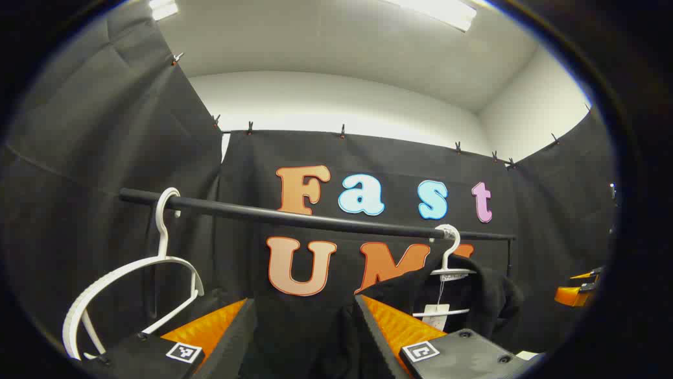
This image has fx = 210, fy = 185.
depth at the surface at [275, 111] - 1.90 m.
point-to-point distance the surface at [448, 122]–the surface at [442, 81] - 0.66 m.
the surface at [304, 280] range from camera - 0.79 m.
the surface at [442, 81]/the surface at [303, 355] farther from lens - The surface at [442, 81].
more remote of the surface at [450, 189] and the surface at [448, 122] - The surface at [448, 122].
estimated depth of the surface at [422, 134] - 2.08 m.
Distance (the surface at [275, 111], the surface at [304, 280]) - 1.80 m.
